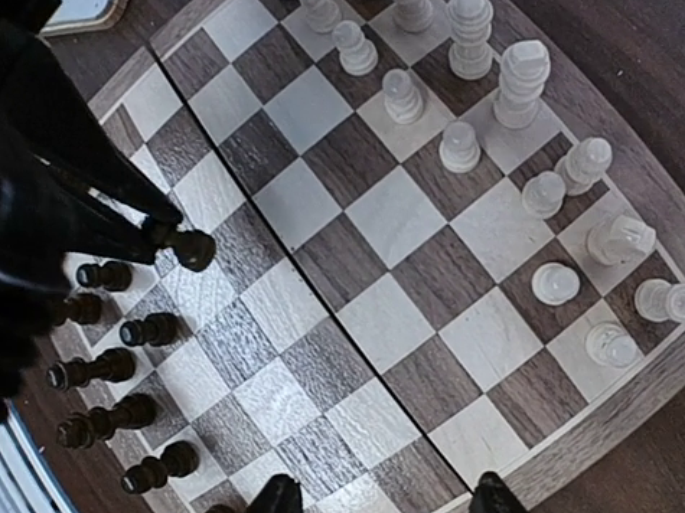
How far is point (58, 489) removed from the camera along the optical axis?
0.875ft

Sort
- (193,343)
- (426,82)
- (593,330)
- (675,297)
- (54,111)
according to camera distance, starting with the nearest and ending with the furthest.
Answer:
(54,111) → (675,297) → (593,330) → (426,82) → (193,343)

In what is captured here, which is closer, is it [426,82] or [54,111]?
[54,111]

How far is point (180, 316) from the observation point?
0.215 m

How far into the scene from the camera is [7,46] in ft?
0.285

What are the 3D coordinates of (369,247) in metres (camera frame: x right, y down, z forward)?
(0.011, -0.004, 0.194)

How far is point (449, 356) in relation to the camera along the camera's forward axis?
0.184 metres

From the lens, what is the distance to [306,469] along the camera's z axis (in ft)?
0.646

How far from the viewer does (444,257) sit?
0.186 metres

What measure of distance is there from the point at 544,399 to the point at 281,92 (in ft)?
0.554

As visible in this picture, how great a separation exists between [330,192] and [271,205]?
26mm

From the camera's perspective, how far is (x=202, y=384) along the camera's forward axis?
211mm

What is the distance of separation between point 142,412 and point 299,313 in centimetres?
9.3

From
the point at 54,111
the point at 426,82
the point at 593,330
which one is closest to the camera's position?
the point at 54,111

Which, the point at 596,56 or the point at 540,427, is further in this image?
the point at 596,56

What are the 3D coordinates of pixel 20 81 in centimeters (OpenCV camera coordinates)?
(-7.4, -3.8, 9.0)

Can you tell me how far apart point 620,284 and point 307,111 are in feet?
0.483

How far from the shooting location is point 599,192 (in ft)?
0.564

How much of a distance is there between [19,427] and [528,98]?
35.9 cm

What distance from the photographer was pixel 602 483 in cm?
18.7

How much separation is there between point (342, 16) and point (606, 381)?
0.627 feet

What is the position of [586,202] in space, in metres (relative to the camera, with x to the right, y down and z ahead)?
(0.094, -0.020, 0.173)

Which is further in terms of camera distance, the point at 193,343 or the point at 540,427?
the point at 193,343
